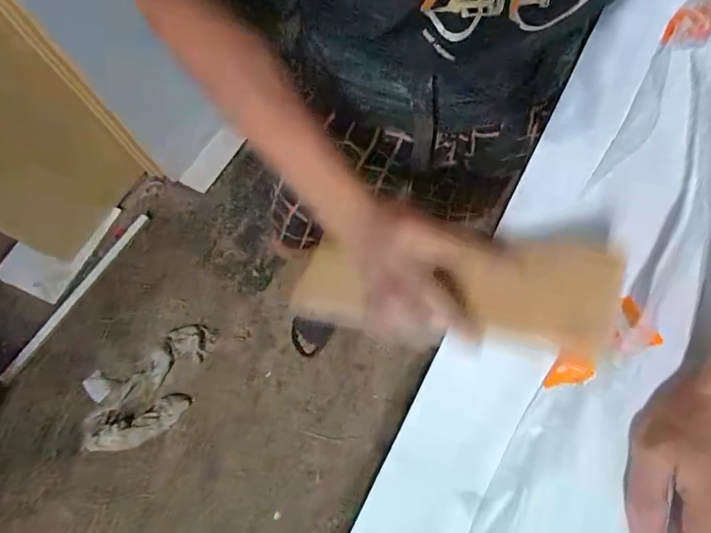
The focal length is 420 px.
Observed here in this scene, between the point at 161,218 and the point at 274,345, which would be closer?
the point at 274,345

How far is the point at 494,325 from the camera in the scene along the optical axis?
0.31 m

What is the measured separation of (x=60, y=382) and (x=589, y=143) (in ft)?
4.68

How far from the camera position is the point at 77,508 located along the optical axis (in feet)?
3.60

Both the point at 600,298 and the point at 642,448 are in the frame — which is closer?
the point at 642,448

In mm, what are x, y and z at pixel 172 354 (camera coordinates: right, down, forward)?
(-518, 249, 1205)

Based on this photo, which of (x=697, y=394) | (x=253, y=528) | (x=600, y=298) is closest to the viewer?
(x=697, y=394)

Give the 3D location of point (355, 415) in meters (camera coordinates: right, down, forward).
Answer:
(-0.001, 0.407, 1.150)

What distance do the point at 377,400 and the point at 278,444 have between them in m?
0.29

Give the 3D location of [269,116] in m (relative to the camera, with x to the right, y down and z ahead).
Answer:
(-0.074, -0.129, 0.366)

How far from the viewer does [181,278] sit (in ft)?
4.66

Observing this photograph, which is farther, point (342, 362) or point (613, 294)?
point (342, 362)

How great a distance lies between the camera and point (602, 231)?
0.36 m

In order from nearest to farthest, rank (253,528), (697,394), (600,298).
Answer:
(697,394), (600,298), (253,528)

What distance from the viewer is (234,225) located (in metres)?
1.36

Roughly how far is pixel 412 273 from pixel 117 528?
3.898 feet

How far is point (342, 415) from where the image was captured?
115.4 cm

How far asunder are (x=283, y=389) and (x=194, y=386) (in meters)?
0.25

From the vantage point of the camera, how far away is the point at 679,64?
0.42 m

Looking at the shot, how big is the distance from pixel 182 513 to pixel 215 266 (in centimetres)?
66.7

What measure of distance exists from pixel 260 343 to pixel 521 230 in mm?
1017

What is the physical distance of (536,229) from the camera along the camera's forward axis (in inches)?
14.54

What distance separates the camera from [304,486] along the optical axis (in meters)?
1.09
